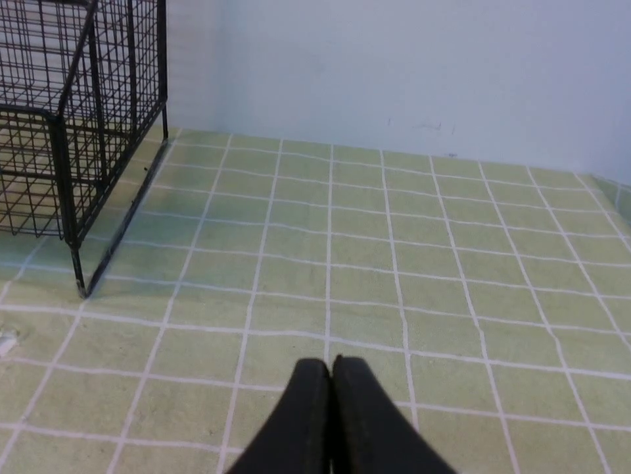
| further back: pixel (167, 449) or pixel (166, 38) | pixel (166, 38) |
| front-most of pixel (60, 162), pixel (553, 150) | pixel (60, 162) |
| camera depth of pixel (579, 210) (cm) | 51.4 |
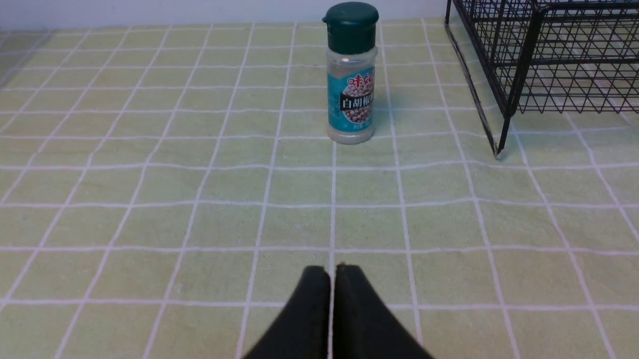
| further back: pixel (347, 203) or pixel (454, 287) | pixel (347, 203) |
| front-most of pixel (348, 145), pixel (22, 290) | pixel (22, 290) |
| camera depth of pixel (295, 235) (cm) | 31.2 |
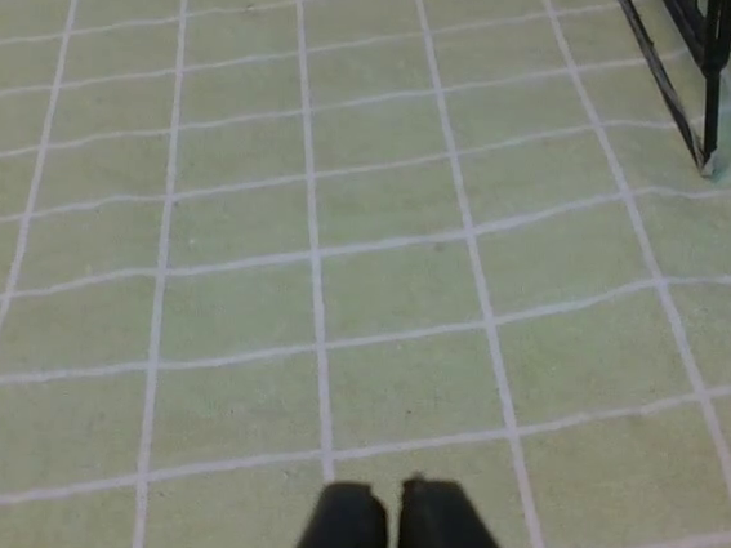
| further back: pixel (43, 182) or pixel (53, 445) | pixel (43, 182) |
| camera depth of pixel (230, 445) (cm) | 30.9 |
